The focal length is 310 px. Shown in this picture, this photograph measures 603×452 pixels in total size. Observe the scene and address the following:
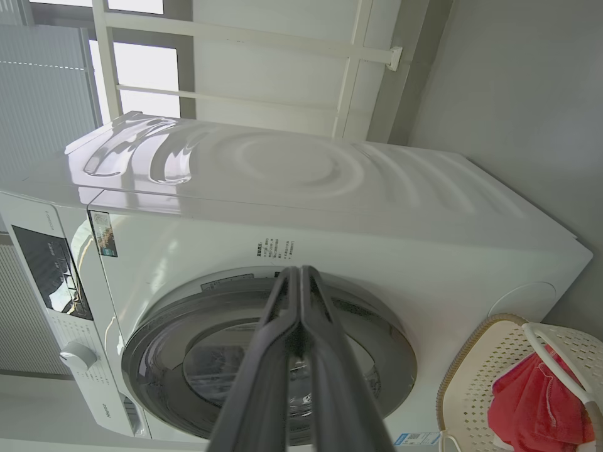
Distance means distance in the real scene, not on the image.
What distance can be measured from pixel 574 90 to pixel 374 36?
2.763ft

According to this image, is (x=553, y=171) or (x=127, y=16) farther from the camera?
(x=127, y=16)

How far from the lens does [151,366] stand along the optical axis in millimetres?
457

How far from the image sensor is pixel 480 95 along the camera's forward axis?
2.565ft

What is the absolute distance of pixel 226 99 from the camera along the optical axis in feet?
4.379

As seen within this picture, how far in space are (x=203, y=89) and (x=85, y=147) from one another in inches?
37.78

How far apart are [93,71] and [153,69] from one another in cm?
26.8

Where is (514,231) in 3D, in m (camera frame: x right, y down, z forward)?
(0.312, 0.008, 0.460)

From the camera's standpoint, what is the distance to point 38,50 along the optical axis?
125.9 cm

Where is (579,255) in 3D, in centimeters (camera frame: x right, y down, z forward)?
(39.5, 4.2, 44.0)

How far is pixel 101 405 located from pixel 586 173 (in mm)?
967

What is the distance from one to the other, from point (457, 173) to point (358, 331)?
0.438 m

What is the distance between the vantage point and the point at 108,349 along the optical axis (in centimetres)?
47.8

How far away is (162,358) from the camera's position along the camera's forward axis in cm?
46.2

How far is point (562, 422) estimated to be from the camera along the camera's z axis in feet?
1.268

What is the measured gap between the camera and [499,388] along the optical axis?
18.69 inches

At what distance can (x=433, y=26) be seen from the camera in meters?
0.976

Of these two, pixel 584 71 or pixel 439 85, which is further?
pixel 439 85

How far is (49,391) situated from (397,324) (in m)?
2.742

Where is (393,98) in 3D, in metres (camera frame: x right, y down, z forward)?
(0.327, -0.455, 1.153)

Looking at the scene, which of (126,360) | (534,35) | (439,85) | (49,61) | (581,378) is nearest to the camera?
(581,378)

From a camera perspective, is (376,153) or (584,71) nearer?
(584,71)

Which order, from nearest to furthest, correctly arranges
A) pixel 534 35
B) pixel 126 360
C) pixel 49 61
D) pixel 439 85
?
pixel 126 360, pixel 534 35, pixel 439 85, pixel 49 61
